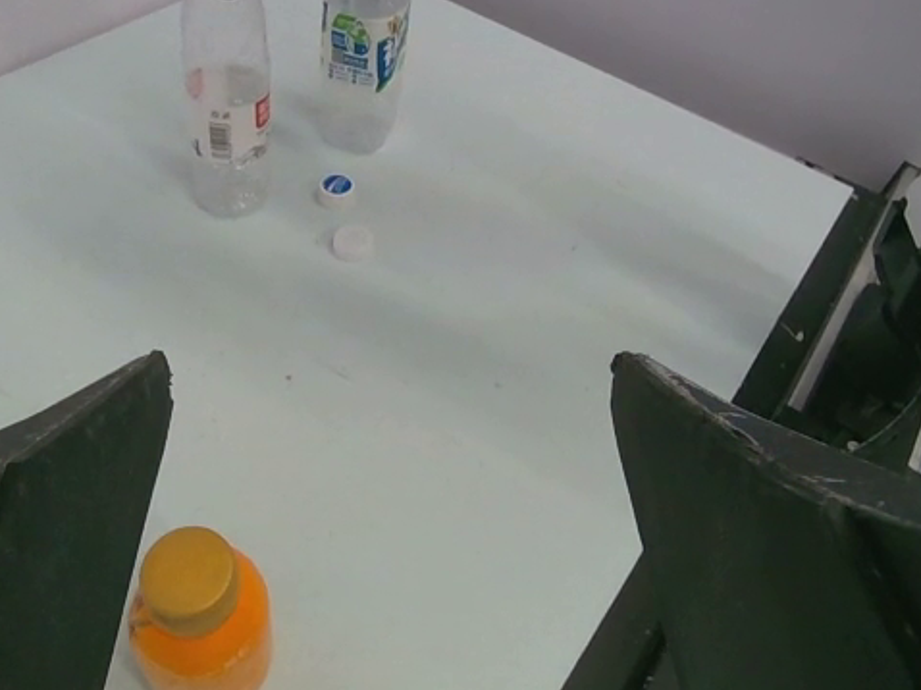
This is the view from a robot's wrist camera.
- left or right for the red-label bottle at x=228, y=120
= left
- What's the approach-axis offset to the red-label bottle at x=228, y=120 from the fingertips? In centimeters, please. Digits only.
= 36.0
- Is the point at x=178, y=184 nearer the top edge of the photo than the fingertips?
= yes
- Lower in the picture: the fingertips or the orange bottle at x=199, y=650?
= the orange bottle at x=199, y=650
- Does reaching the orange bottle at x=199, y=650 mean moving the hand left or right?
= left
